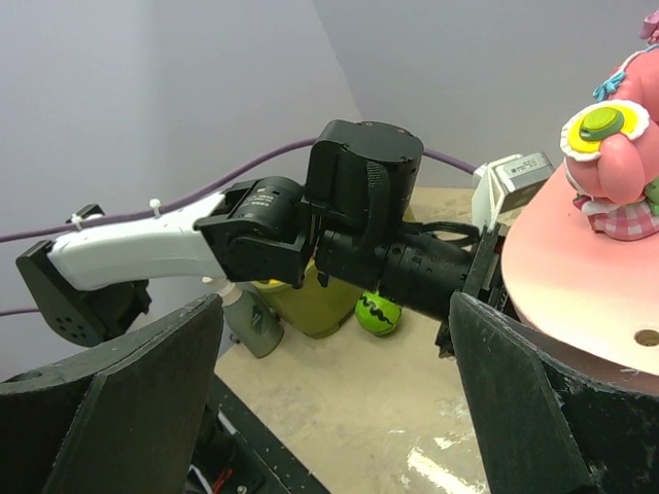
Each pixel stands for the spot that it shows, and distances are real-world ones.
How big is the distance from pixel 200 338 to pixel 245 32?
0.92 meters

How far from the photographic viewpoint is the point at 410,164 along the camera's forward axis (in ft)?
0.81

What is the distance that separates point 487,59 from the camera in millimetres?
753

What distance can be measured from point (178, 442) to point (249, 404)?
692mm

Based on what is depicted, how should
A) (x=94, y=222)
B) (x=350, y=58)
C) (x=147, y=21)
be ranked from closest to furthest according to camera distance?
(x=94, y=222)
(x=147, y=21)
(x=350, y=58)

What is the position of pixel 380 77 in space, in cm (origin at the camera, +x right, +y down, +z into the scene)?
(10.2, -42.0, 96.4)

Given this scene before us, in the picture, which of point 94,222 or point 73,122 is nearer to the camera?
point 94,222

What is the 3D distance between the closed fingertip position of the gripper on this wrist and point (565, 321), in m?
0.10

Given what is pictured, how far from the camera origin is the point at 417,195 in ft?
3.55

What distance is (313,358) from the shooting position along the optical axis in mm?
768

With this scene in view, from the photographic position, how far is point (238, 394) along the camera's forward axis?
0.79 meters

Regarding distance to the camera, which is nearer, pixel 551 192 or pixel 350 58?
pixel 551 192

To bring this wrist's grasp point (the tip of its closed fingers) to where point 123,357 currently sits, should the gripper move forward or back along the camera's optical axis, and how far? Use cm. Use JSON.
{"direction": "back", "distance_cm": 6.2}

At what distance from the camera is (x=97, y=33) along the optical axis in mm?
719

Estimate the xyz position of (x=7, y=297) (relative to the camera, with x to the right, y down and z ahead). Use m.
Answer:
(-0.584, 0.079, 0.708)

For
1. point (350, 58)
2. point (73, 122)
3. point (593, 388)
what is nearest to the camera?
point (593, 388)

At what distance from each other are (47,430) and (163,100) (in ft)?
2.84

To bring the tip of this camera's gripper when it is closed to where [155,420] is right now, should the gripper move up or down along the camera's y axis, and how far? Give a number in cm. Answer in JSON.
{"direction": "down", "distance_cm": 2.2}

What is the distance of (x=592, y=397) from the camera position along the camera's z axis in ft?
0.21

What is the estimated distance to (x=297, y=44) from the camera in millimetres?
956

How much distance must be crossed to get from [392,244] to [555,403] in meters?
0.21

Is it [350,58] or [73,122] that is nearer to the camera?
[73,122]

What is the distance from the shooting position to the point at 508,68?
28.97 inches

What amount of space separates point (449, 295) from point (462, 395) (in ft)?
1.16

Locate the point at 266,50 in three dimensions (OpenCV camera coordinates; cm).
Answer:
(-16.2, -45.9, 91.2)

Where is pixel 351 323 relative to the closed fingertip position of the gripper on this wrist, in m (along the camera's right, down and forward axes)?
(0.029, 0.120, 0.648)

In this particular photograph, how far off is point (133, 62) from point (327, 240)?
27.40 inches
